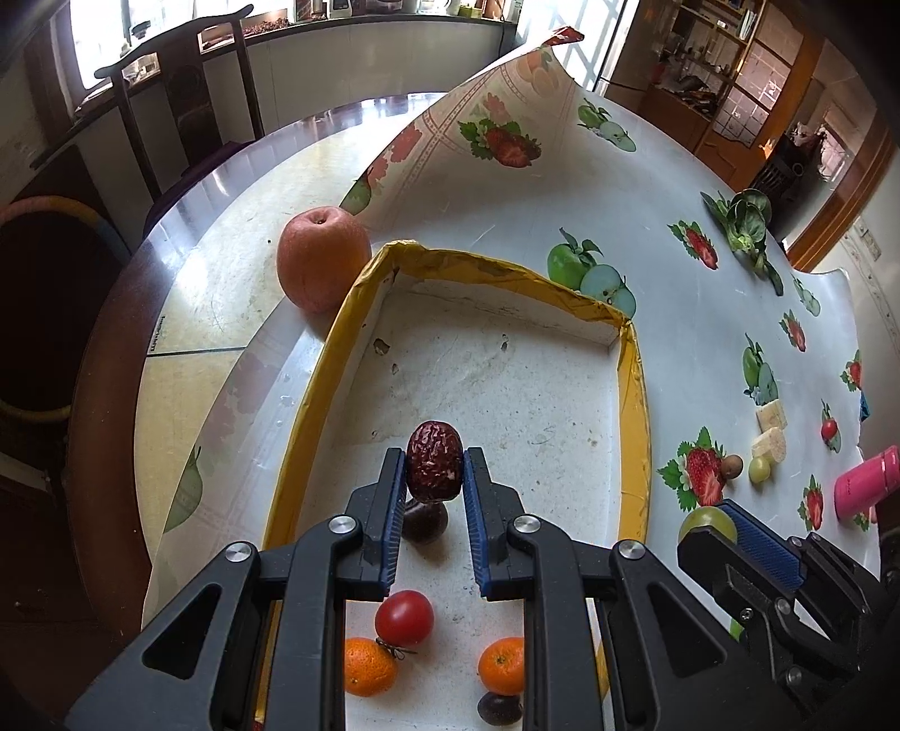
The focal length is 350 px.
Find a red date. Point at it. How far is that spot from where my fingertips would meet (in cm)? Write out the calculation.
Where the fingertips would meet: pixel (432, 459), depth ≈ 13.1 cm
Red date: pixel (436, 445), depth ≈ 11.9 cm
Forward = object depth - fingertip depth = 11.9 - 13.1 = -1.2 cm
Right of the fingertips ≈ 0.1 cm
Down from the fingertips ≈ -0.8 cm
Total distance = √(forward² + right² + down²) = √((-1.2)² + 0.1² + (-0.8)²) = 1.4 cm
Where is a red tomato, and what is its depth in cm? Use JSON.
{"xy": [404, 618], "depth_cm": 13.6}
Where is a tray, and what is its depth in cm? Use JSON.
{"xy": [470, 341], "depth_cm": 23.7}
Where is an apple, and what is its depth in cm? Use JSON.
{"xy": [323, 244], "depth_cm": 19.7}
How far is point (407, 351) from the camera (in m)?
0.228
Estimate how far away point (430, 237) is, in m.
0.276
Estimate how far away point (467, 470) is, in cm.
11.0
